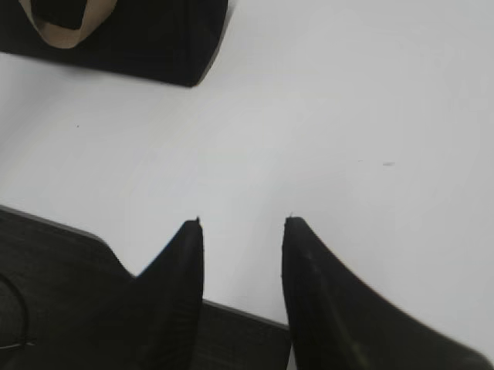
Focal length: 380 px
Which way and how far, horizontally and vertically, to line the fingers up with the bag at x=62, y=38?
Left 175 millimetres, then up 37 millimetres.
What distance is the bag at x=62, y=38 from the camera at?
379 millimetres.
